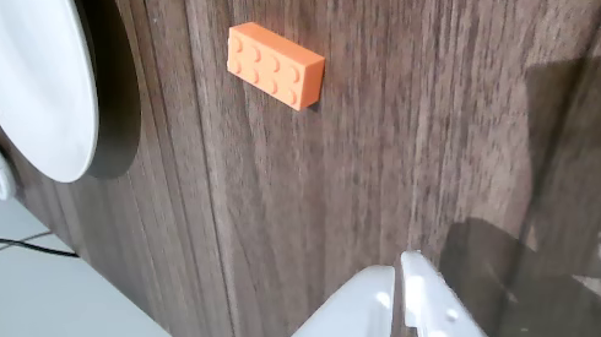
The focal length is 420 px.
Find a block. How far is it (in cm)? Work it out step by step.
Location: (275, 64)
Edges: (228, 38), (320, 89)
Size in pixels = √((320 − 228)² + (89 − 38)²) = 105 px
Actual size ≈ 3.7 cm
Depth = focal length × actual size / size in pixels = 420 × 3.7 / 105 = 14.8 cm
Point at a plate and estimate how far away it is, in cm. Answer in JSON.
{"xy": [39, 44], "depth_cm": 25.7}
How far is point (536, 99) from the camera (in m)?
0.112
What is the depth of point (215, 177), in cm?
21.1
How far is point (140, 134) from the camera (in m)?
0.239
